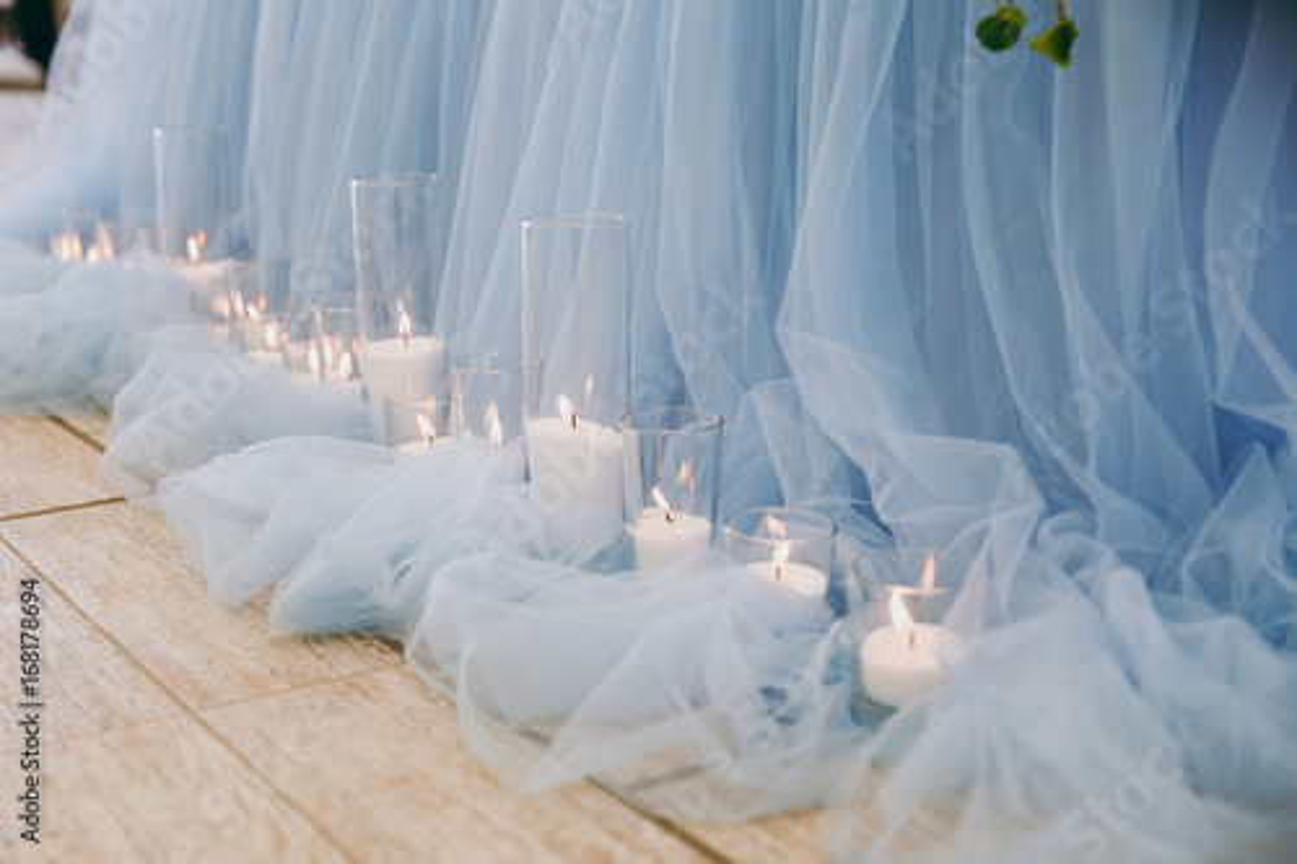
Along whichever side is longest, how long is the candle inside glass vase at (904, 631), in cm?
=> 10 centimeters
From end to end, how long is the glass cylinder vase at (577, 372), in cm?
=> 25 centimeters
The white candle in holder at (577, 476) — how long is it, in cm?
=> 11 centimeters
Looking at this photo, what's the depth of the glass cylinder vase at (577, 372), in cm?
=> 177 centimeters
